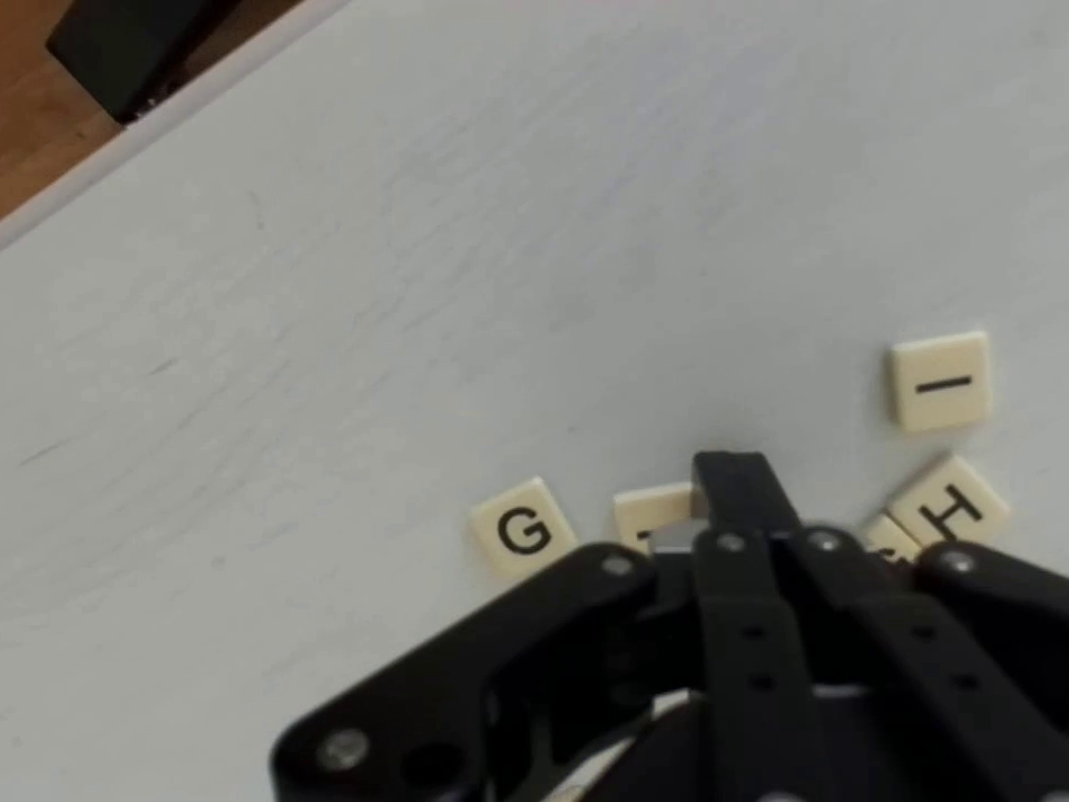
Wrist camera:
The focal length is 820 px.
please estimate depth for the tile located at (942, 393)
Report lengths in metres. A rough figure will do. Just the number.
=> 0.17
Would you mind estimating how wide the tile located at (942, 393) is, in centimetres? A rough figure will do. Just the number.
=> 2
